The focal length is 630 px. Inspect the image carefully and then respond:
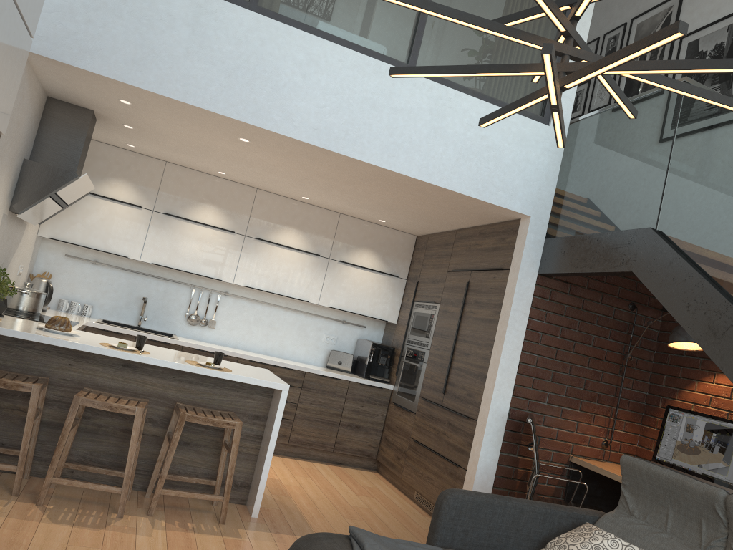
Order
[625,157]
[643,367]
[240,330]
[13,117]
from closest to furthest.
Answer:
[13,117] < [625,157] < [643,367] < [240,330]

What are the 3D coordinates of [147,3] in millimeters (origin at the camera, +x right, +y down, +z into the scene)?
(-1317, -1631, 3822)

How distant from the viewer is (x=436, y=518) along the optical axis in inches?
119

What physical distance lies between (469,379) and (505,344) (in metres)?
0.48

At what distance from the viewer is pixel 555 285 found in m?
4.74

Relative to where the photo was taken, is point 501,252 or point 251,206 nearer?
point 501,252

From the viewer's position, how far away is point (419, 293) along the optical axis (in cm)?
623

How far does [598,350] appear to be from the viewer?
4865 millimetres

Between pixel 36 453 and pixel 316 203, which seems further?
pixel 316 203

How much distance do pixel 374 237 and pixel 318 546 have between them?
4190 mm

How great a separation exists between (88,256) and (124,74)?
263cm

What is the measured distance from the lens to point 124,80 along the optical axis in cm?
377

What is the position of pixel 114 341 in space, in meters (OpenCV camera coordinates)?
(-1.68, 0.44, 4.25)

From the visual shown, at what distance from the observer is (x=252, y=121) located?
13.2 feet

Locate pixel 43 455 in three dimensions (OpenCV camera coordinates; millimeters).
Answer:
(-1941, 1086, 3813)

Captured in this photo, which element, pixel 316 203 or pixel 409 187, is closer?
pixel 409 187

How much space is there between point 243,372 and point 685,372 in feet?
10.6

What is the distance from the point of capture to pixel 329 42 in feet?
13.7

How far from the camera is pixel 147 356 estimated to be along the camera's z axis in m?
3.80

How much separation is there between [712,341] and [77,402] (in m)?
3.31

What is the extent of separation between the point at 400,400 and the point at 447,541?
9.91 ft

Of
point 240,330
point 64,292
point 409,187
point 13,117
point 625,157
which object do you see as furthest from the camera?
point 240,330

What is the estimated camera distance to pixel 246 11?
402cm
